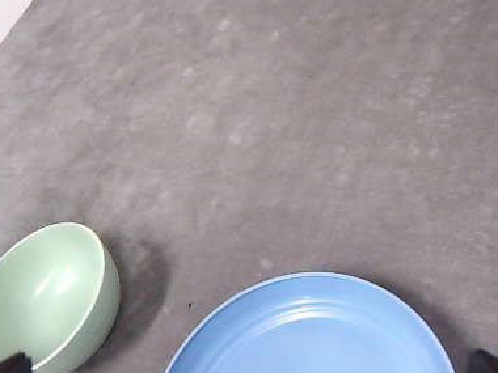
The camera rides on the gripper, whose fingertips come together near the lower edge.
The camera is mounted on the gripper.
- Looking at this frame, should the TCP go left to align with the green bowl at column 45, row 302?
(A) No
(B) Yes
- B
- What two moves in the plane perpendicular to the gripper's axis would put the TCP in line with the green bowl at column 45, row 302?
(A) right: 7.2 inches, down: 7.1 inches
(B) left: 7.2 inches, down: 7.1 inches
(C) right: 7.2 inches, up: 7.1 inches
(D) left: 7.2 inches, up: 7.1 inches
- B
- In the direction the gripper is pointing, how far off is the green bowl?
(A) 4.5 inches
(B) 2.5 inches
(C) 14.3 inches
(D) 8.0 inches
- C
